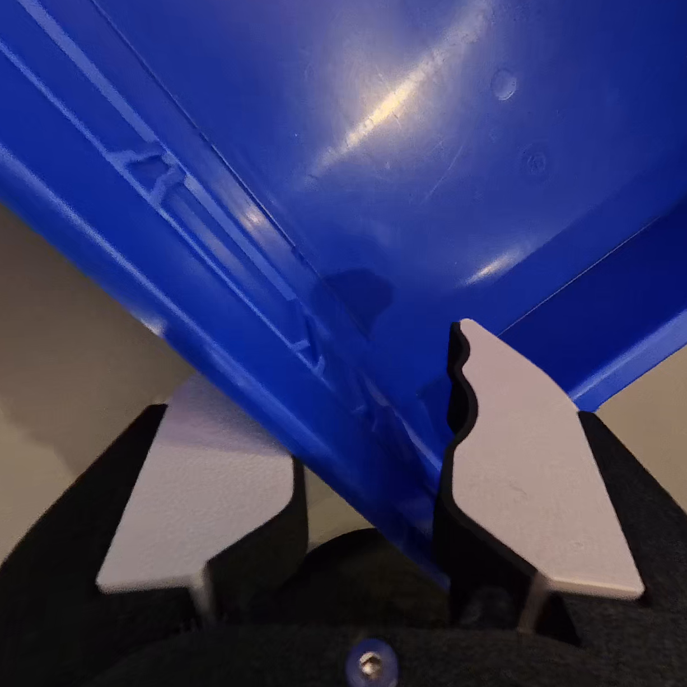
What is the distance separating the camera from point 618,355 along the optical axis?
160mm

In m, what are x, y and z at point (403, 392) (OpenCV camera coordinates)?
(0.027, 0.022, 0.193)

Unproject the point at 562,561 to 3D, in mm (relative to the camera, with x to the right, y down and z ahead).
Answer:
(32, 31, 62)

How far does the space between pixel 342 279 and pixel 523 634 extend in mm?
134

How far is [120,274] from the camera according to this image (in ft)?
0.21

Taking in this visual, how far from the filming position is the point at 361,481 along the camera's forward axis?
0.09 metres

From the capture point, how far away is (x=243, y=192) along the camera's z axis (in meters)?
0.14

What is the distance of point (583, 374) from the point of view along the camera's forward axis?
16.3 centimetres

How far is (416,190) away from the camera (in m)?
0.16

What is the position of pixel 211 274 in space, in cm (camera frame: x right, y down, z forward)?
(-2.4, -1.3, 8.6)

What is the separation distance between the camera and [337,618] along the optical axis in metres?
0.23

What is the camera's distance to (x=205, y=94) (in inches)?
5.42

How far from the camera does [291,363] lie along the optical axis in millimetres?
93

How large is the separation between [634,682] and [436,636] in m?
0.02
